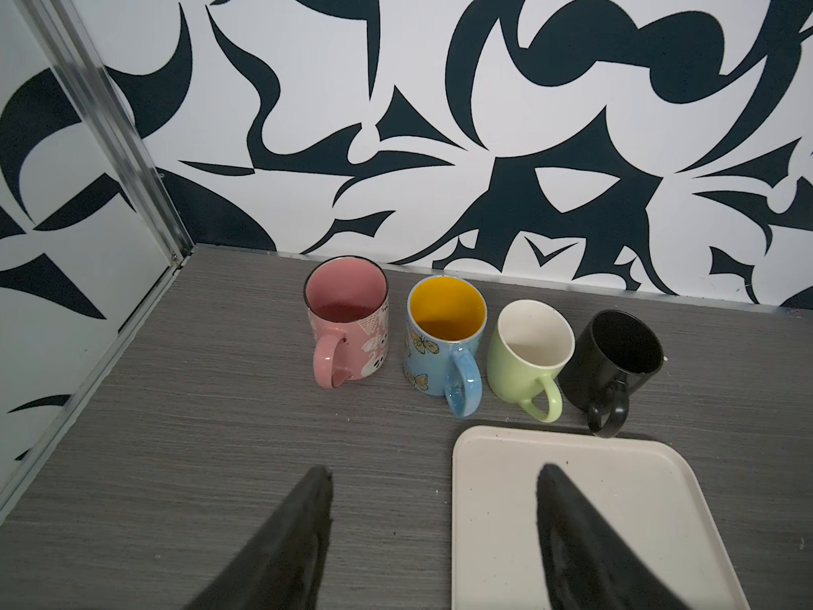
Operator: Reading the image from right to left, which do you come to first, the pink ghost-print mug at [345, 288] or the black mug at [619, 341]?
Robot: the black mug
Operator: If you removed whichever of the black mug at [619, 341] or the pink ghost-print mug at [345, 288] is further left in the image, which would remain?
Robot: the black mug
